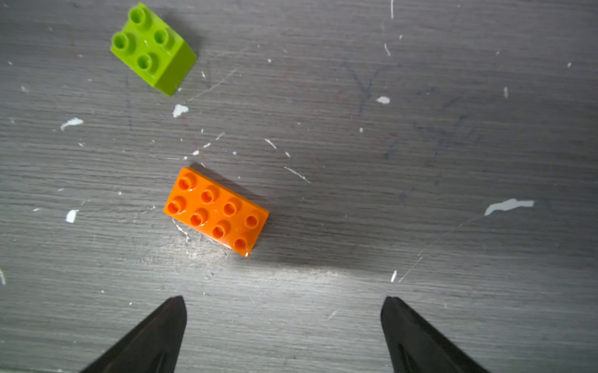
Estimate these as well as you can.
Q1. Trimming the image from the top edge downward, which of the lime green square brick at (148,45) or the orange oblong base brick at (206,206) stays visible longer?
A1. The orange oblong base brick.

Q2. To centre the orange oblong base brick at (206,206), which direction would be counterproductive to pan, right or left?
A2. Right.

